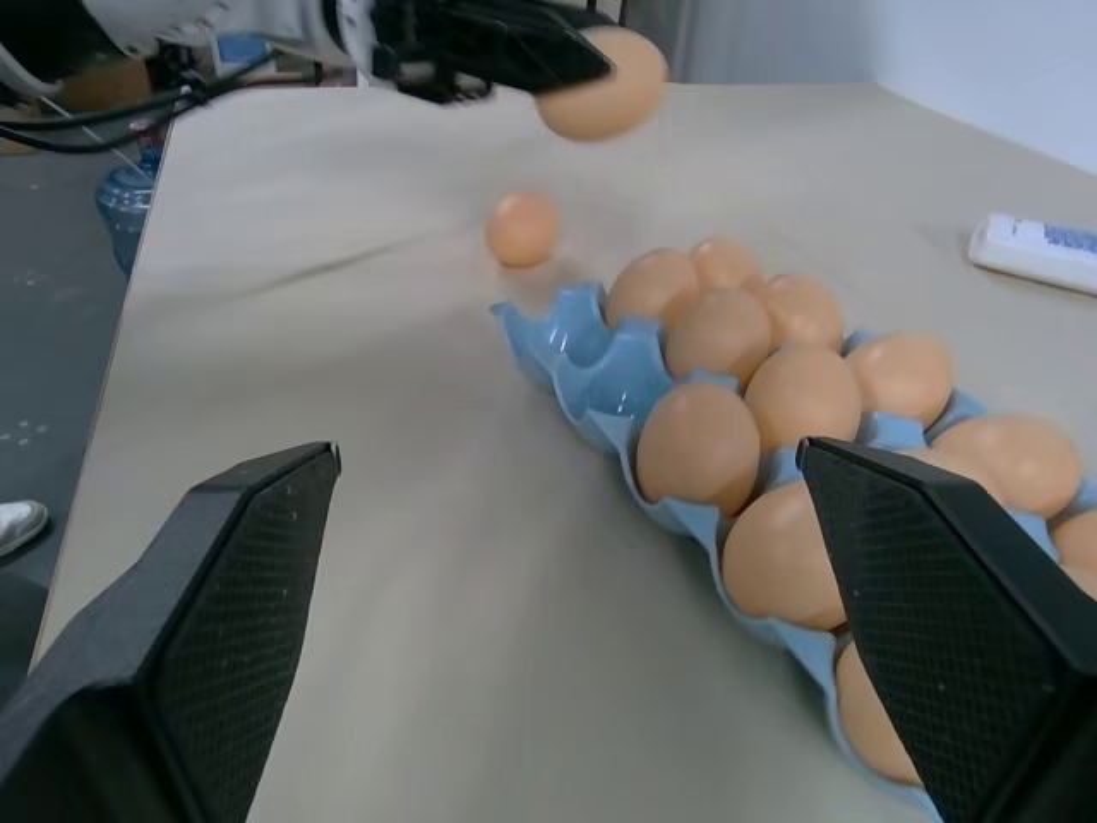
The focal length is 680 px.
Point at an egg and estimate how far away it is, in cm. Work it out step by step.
Location: (698, 436)
Opposite edges: (640, 435), (759, 455)
Apparent size = √((759 - 640)² + (455 - 435)²) = 121 px
True size ≈ 4.0 cm
Distance = focal length · true size / apparent size = 680 · 4.0 / 121 = 22.5 cm
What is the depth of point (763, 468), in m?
0.232
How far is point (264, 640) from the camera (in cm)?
7.4
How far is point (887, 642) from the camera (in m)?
0.079
